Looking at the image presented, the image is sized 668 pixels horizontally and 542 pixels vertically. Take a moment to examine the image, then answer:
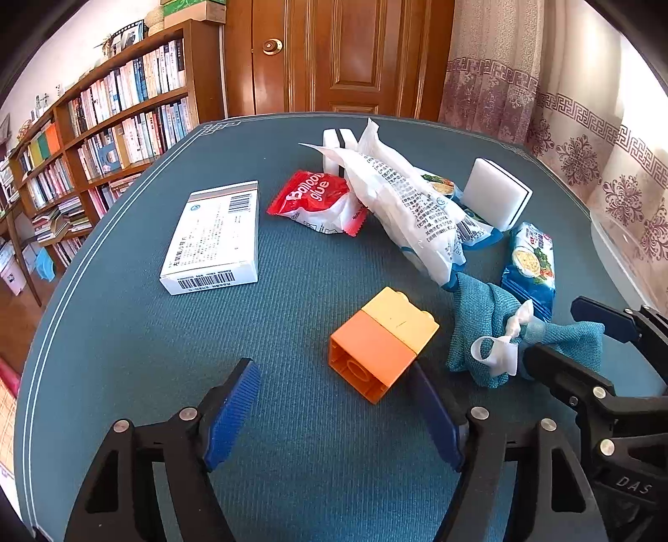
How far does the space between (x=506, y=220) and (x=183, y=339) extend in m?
0.246

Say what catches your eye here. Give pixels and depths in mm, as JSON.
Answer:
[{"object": "teal table mat", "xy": [292, 417], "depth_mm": 108}, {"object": "red glue packet", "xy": [317, 200], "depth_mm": 176}, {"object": "white box", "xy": [213, 238], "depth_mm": 151}, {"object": "white plastic packet", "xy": [401, 200], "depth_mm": 145}, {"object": "pouch", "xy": [484, 329], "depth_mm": 112}, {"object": "orange-and-yellow toy brick", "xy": [382, 338], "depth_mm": 101}]

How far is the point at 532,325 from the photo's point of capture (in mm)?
108

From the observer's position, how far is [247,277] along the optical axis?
0.150 m

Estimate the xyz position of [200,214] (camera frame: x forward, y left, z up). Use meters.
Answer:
(0.168, 0.103, 0.060)

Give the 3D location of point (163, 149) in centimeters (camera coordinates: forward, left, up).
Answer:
(72.9, 68.8, 57.4)

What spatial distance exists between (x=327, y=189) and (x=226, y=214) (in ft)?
0.252

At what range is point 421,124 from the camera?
0.410 m

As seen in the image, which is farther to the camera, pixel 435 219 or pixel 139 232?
pixel 139 232

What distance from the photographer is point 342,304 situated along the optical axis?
149 millimetres

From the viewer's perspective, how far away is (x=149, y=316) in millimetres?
137

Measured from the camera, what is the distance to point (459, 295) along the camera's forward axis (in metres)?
0.129

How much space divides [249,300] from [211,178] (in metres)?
0.191

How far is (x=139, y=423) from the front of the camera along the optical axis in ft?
0.311

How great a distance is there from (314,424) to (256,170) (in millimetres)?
259

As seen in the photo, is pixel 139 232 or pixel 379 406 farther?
pixel 139 232

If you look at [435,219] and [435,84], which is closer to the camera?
[435,219]

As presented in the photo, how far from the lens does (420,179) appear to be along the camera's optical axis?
14.8 cm
